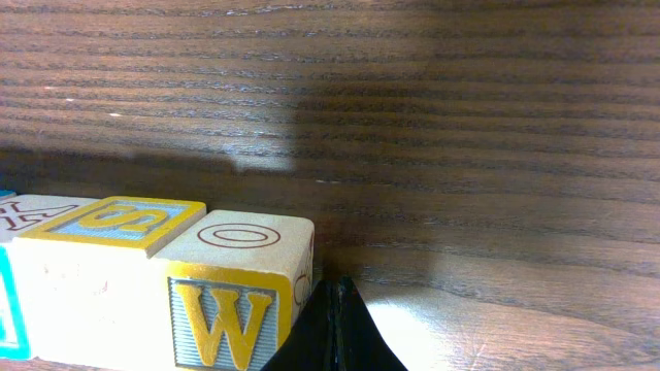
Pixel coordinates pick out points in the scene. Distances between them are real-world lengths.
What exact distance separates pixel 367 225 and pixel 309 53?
4.7 centimetres

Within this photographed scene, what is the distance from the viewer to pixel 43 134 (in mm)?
95

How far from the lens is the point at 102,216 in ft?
0.274

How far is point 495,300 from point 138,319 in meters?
0.090

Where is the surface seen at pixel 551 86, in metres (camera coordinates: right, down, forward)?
(0.052, -0.023, 0.077)

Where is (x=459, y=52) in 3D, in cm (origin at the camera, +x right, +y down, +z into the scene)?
(3.1, -3.1, 7.7)

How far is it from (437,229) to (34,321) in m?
0.099

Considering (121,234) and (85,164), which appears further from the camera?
(85,164)

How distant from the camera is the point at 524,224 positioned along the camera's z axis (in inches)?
3.37

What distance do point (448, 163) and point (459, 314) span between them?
44 millimetres

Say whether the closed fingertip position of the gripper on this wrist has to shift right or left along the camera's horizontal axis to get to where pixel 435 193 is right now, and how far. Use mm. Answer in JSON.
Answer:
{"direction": "right", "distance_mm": 28}

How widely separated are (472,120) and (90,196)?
109 millimetres

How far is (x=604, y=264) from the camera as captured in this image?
0.282 ft

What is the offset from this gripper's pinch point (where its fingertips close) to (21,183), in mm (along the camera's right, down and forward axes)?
(-92, -35, 5)

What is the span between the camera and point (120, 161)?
0.309ft

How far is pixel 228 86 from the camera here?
0.086 metres

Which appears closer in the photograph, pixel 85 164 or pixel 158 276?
pixel 158 276

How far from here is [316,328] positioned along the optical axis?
69mm

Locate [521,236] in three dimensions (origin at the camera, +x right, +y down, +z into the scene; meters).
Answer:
(0.051, 0.014, 0.087)

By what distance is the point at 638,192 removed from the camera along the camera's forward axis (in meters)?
0.081

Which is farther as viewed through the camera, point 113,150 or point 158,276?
point 113,150

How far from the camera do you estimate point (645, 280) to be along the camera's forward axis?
0.281 feet

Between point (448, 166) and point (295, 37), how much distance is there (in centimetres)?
4.9

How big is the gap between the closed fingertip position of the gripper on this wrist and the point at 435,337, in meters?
0.034
